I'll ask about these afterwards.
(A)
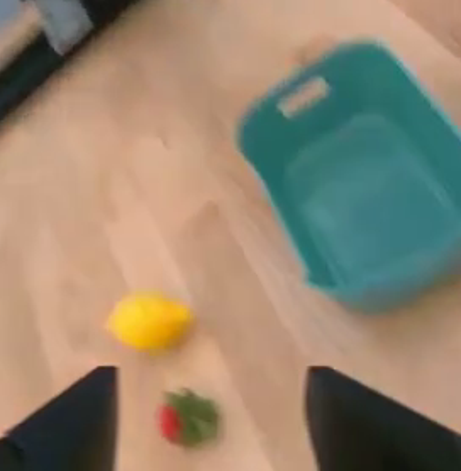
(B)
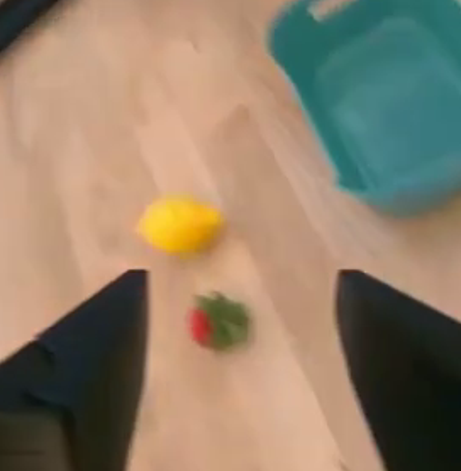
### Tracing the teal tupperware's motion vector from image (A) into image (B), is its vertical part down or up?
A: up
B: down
A: up

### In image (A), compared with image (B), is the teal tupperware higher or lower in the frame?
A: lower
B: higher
A: lower

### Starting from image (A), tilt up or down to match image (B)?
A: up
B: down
B: down

